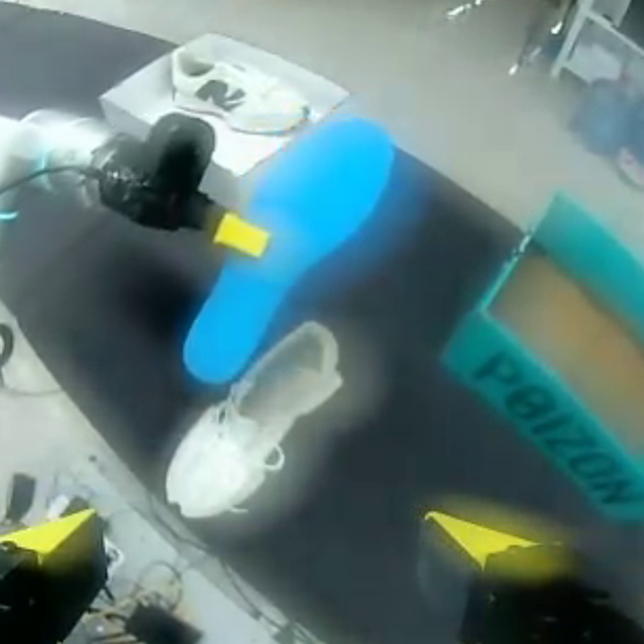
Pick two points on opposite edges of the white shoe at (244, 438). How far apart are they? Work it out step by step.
Real size: about 27.3 cm
Opposite edges: (179, 507), (336, 342)
Size in pixels = sqrt((336 - 179)^2 + (507 - 342)^2) = 228 px
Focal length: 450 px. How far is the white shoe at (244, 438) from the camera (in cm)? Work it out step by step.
Distance from the camera = focal length * real size / size in pixels = 450 * 27.3 / 228 = 53.9 cm
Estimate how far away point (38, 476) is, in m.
1.322
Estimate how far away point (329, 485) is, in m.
0.560
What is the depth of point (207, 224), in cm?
36.9
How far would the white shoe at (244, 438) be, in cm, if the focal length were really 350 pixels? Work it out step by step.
Distance from the camera = focal length * real size / size in pixels = 350 * 27.3 / 228 = 41.9 cm
